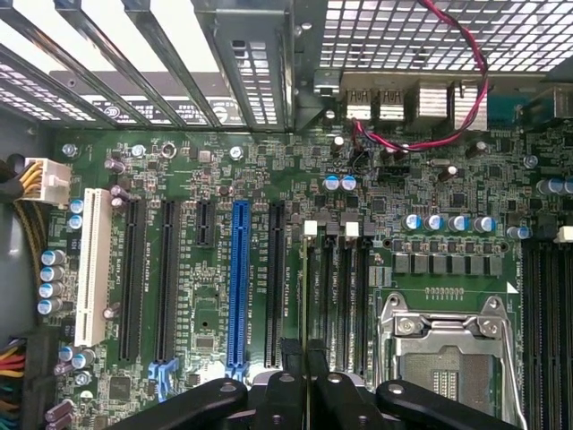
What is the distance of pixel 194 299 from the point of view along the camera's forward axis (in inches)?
7.98

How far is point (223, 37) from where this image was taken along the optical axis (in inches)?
4.42

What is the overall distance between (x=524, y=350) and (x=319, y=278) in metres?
0.12

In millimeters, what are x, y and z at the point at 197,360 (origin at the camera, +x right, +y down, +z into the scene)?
(-50, 81, 200)

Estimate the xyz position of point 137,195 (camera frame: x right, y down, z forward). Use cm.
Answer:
(-8.8, -1.4, 20.7)

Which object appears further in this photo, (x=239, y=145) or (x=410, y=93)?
(x=239, y=145)

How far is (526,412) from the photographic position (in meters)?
0.19

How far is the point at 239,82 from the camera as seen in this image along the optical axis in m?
0.15

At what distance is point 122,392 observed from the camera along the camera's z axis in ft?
0.66

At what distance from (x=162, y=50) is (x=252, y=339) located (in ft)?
0.50

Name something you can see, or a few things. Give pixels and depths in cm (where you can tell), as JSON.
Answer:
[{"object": "ram", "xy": [304, 296]}, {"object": "silver processor socket", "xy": [443, 350], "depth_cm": 19.4}, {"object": "green motherboard", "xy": [430, 179], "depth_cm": 20.4}, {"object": "white end latches", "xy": [311, 228], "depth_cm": 18.6}]

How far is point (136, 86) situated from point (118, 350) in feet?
0.47

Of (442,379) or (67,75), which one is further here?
(442,379)

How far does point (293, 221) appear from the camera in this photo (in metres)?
0.20

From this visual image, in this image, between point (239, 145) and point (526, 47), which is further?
point (239, 145)

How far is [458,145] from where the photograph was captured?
0.671 ft

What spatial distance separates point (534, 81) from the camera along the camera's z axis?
0.18m

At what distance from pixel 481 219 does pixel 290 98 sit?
126 millimetres
